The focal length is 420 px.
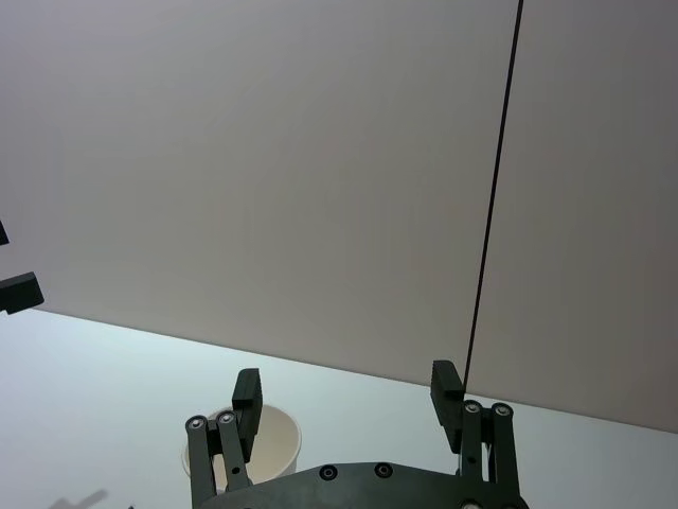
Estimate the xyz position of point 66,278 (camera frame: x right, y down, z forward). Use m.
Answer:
(-0.442, 0.038, 0.677)

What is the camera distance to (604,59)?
1.238 feet

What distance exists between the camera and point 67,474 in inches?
17.04

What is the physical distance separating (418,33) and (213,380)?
487mm

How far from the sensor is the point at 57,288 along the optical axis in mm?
692

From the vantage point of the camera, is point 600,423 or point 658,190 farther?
point 600,423

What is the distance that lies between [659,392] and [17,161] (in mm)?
901

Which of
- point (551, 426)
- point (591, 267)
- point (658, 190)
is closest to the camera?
point (658, 190)

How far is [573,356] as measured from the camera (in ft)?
1.598

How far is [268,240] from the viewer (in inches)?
21.74

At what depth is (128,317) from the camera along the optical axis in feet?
2.210

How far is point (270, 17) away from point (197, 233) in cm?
28.9

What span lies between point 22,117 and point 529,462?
778 millimetres

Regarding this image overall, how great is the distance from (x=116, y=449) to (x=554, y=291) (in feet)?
1.710

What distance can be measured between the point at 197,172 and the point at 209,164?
0.070 ft

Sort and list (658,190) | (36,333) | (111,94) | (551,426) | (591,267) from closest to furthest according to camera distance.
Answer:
(658,190), (591,267), (551,426), (111,94), (36,333)

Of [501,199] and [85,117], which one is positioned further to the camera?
[85,117]

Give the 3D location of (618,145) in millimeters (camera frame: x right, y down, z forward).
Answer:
(271, -105, 398)

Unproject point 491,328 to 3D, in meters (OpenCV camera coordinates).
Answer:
(0.188, 0.089, 0.506)

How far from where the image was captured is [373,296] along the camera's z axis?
53.8 centimetres

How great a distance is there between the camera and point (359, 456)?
0.456m

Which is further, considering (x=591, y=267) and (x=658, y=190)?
(x=591, y=267)

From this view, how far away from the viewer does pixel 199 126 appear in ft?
1.705
